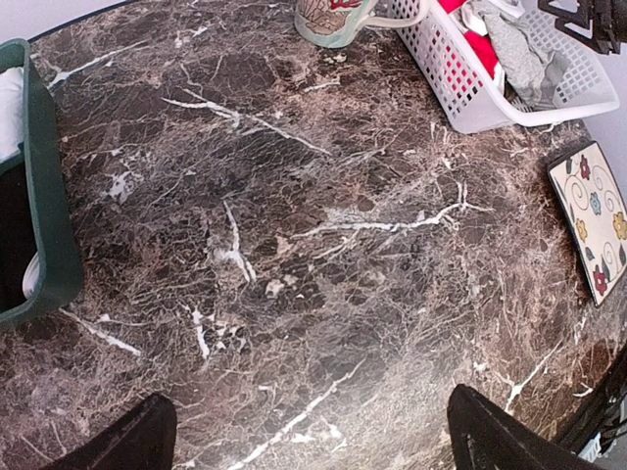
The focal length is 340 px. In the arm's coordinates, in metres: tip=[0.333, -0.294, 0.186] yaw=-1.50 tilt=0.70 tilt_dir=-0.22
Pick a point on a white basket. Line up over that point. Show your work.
White basket: pixel (475, 107)
Spot straight below the gripper: (261, 355)
Gap right in the picture ≈ 0.194 m
Gap up in the picture ≈ 0.218 m
Picture right, in the arm's axes = (cos(yaw), sin(yaw)) = (cos(-1.50), sin(-1.50)) = (0.071, -0.997)
Picture up, in the arm's axes = (-sin(yaw), cos(yaw)) = (0.997, 0.071)
Move = gap right * picture right + gap up * picture up = 0.194 * (0.071, -0.997) + 0.218 * (0.997, 0.071) = (0.231, -0.178) m
New position = tip + move = (0.333, -0.294) + (0.231, -0.178) = (0.564, -0.472) m
Distance to move = sqrt(0.231^2 + (-0.178)^2) = 0.292 m
Lined up to begin with (within 0.02 m)? 0.292 >= 0.02, so no
